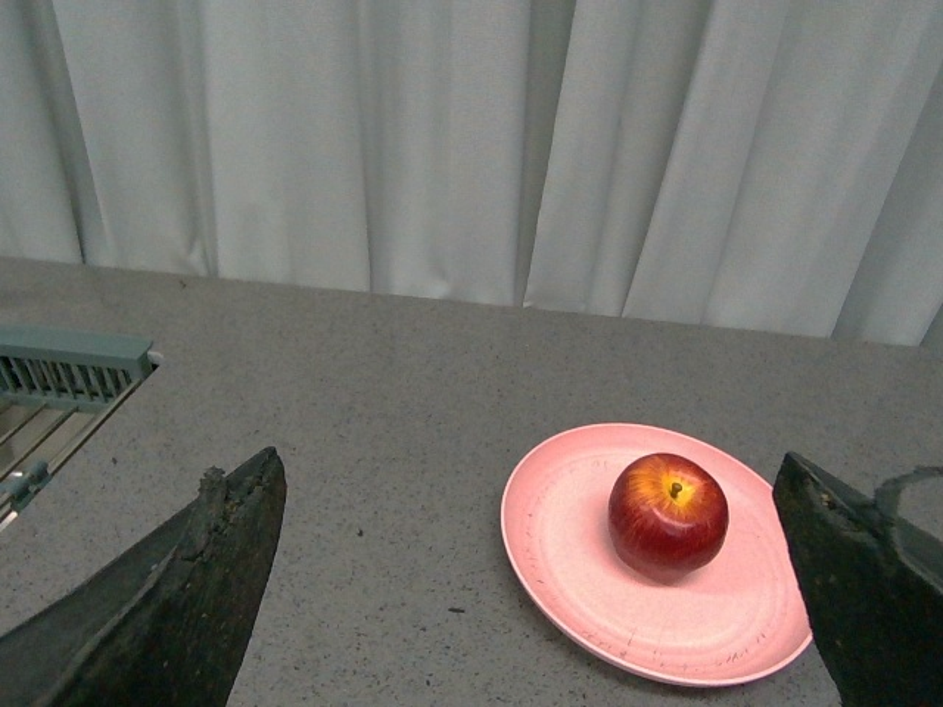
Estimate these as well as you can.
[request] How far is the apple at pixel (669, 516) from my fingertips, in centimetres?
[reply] approx 32 centimetres
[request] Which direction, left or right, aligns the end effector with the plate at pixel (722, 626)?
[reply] For the plate at pixel (722, 626), it's right.
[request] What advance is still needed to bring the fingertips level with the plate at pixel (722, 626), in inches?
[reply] 7 inches from the fingertips.
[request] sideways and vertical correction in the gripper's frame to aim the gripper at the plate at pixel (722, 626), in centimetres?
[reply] Move 16 centimetres right and 27 centimetres down.
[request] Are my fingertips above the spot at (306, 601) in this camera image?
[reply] Yes.
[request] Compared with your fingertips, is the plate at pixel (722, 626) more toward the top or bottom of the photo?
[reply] The plate at pixel (722, 626) is nearer the bottom of the photo than the fingertips.
